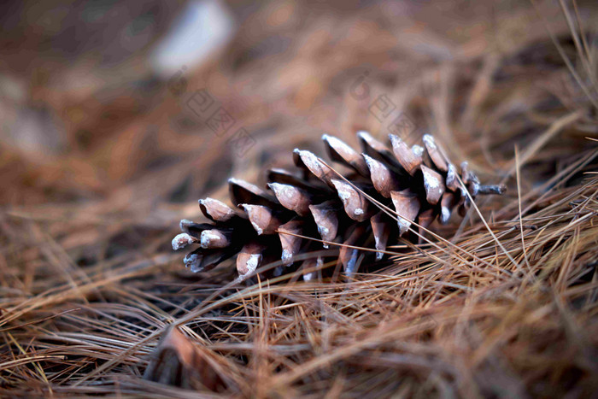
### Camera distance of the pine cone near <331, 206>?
160 mm.

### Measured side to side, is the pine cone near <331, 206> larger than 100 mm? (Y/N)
N.

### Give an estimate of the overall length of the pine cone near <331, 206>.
125 mm.

